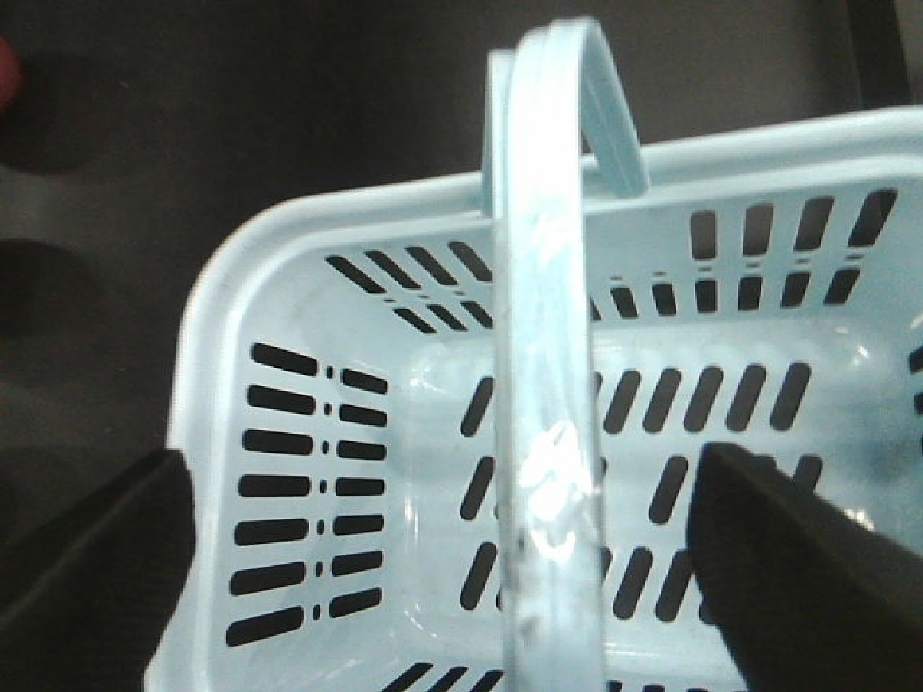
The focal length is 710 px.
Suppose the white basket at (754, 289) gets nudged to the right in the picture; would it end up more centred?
No.

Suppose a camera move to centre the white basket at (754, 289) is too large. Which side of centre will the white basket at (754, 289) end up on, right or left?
Left.

